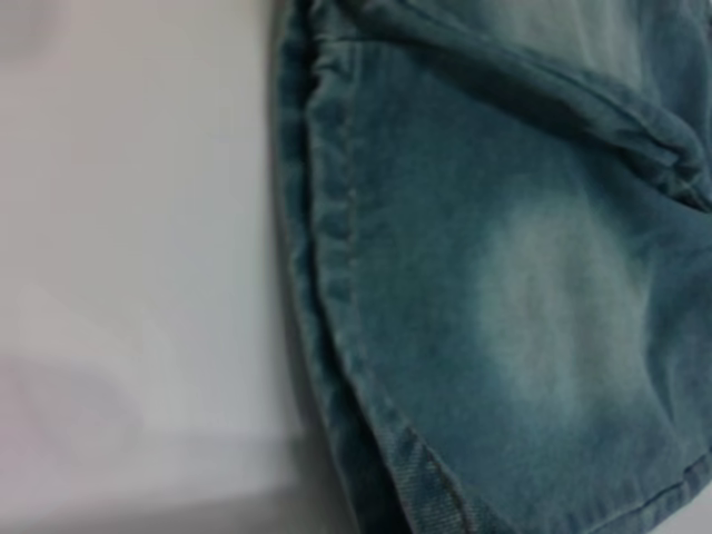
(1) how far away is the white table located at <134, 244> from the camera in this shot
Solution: approx. 144mm
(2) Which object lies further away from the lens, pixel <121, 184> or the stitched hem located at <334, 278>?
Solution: the stitched hem located at <334, 278>
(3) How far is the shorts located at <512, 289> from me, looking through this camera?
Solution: approx. 247mm
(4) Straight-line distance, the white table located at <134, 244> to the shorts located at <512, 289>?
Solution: approx. 147mm
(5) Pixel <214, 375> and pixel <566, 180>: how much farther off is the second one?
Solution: approx. 130mm
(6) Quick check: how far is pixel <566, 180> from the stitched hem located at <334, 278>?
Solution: approx. 149mm
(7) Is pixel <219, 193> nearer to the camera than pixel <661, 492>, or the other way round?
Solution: pixel <219, 193>
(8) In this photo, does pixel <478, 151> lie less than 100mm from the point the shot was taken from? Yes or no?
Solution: no
